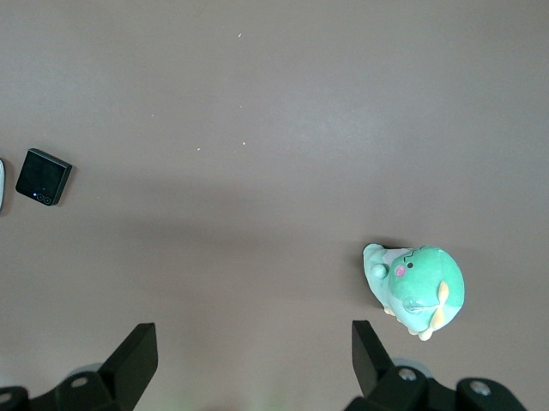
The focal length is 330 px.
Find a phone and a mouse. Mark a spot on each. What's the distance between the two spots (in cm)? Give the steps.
Phone: pixel (43, 176), depth ≈ 58.3 cm
Mouse: pixel (2, 184), depth ≈ 59.1 cm
Offset in the image plane ≈ 8.1 cm
Depth offset = 59.1 - 58.3 = 0.8 cm
Total distance = sqrt(offset in the image plane^2 + depth offset^2) = sqrt(8.1^2 + 0.8^2) = 8.1 cm
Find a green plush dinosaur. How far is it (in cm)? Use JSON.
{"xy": [418, 287], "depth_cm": 45.5}
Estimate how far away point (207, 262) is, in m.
0.62
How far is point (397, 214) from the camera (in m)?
0.61
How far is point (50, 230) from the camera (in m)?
0.62
